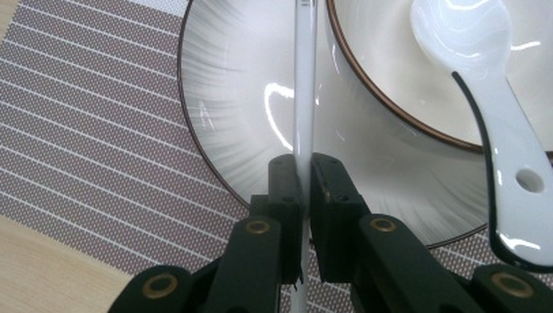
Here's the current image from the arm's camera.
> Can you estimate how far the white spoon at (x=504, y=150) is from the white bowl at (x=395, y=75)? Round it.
About 8 centimetres, straight-line.
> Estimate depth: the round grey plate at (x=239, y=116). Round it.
16 centimetres.
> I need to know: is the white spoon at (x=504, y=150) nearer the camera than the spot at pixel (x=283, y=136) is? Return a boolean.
true
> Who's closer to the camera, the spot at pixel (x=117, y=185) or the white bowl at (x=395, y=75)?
It's the white bowl at (x=395, y=75).
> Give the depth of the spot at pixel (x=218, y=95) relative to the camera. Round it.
Somewhere near 16 centimetres.
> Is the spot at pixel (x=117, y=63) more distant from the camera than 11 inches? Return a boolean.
false
